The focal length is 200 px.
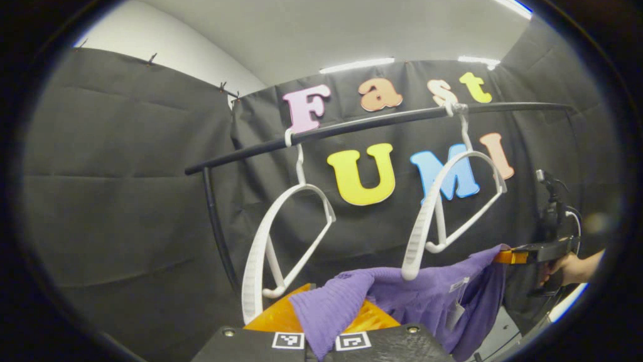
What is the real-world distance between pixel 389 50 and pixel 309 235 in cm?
275.2

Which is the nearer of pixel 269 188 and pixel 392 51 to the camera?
pixel 269 188

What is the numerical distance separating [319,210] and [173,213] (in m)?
0.67

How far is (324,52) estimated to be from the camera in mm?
2202

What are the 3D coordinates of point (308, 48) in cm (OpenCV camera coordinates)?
(-15.7, -199.5, 210.5)

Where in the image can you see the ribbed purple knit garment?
(416, 293)

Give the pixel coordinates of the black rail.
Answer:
(366, 124)

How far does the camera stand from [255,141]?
1132 mm

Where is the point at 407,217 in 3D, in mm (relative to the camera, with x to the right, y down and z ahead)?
(395, 192, 852)

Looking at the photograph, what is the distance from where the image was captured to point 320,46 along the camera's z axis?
2085 millimetres

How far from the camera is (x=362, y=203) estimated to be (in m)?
0.92

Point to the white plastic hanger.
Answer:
(453, 203)

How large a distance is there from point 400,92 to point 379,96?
0.14m

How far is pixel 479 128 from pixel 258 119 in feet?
4.20

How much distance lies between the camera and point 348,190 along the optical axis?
94.7cm

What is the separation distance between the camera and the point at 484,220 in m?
0.71

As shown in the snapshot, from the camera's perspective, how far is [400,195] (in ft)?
2.88

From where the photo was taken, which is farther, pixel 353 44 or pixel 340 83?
pixel 353 44

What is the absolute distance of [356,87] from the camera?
1078mm

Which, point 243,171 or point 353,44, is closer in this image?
point 243,171
